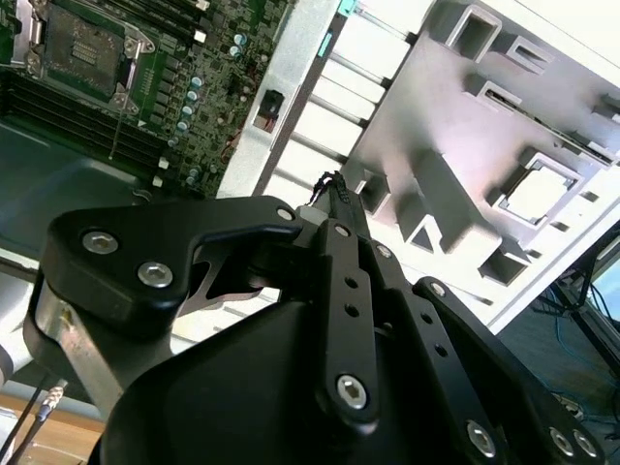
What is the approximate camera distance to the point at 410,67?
1.055 feet

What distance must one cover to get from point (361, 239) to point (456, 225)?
0.148 meters

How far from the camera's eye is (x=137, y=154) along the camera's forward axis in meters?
0.354

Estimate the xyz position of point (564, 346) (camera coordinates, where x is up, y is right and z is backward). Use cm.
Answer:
(-50.7, 110.9, -164.8)

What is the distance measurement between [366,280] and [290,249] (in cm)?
2.4

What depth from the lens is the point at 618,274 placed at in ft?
4.227

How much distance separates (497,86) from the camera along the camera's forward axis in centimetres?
30.3

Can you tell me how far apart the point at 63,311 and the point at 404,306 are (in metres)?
0.077

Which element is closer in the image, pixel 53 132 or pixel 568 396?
pixel 53 132

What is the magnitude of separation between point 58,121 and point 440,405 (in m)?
0.388

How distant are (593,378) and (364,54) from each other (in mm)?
2089

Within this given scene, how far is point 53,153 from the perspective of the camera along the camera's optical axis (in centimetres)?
34.1

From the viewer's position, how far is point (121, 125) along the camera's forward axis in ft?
1.115

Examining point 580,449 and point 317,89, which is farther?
point 317,89

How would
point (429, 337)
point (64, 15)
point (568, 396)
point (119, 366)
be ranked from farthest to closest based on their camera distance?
1. point (568, 396)
2. point (64, 15)
3. point (429, 337)
4. point (119, 366)

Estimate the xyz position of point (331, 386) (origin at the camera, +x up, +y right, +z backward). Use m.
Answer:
(-0.026, 0.004, -0.064)

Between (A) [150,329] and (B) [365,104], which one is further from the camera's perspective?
(B) [365,104]

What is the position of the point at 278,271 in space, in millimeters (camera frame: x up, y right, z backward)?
(-12, -9, -112)

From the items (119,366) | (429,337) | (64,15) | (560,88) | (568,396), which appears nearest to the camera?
(119,366)

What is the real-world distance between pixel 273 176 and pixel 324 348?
324 millimetres

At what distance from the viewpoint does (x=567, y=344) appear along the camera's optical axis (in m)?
1.640

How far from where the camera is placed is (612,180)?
374 mm

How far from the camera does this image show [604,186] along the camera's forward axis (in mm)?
378
